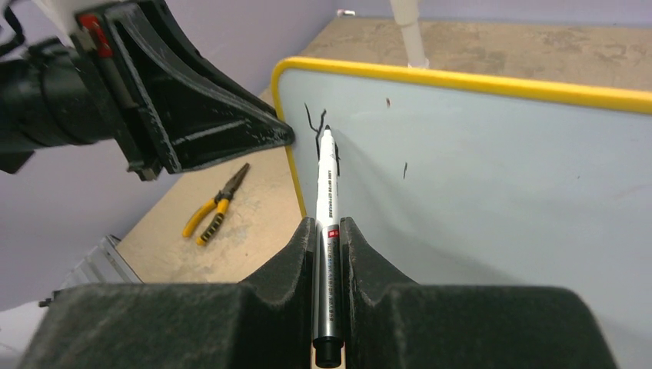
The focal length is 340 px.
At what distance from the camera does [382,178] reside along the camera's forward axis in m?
0.203

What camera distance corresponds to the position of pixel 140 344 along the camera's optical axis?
0.032m

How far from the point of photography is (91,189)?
1.876ft

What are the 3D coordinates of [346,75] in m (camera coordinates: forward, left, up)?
(0.179, -0.008, 0.061)

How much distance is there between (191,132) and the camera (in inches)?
8.43

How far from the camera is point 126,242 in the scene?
0.598m

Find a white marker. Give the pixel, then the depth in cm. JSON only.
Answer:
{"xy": [326, 184], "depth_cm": 15.8}

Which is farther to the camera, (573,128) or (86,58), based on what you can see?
(86,58)

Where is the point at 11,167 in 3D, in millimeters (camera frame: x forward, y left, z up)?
(231, 224, 15)

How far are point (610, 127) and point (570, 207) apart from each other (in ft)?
0.124

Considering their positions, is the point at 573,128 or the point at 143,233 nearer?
the point at 573,128

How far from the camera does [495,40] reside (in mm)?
567

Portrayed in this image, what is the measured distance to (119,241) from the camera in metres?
0.617

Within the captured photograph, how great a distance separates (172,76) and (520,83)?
0.585 feet

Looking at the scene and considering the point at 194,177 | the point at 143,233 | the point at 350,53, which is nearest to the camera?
the point at 143,233

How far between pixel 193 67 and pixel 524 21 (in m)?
0.591

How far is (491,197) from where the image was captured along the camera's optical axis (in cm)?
16.1

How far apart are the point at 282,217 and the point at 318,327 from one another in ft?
1.340
